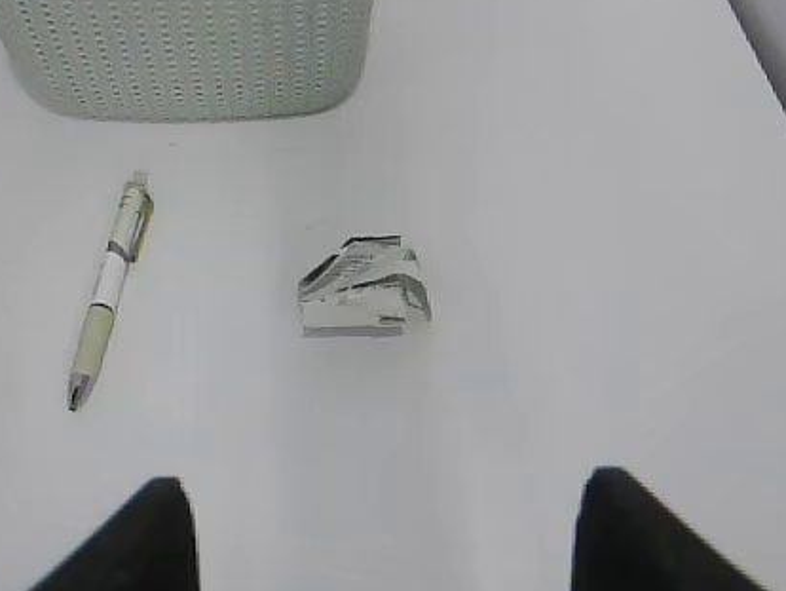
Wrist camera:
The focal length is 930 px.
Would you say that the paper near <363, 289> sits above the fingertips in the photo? Yes.
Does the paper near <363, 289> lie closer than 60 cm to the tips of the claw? Yes.
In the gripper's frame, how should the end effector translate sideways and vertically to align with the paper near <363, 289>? Left: 0.7 cm and down: 8.1 cm.
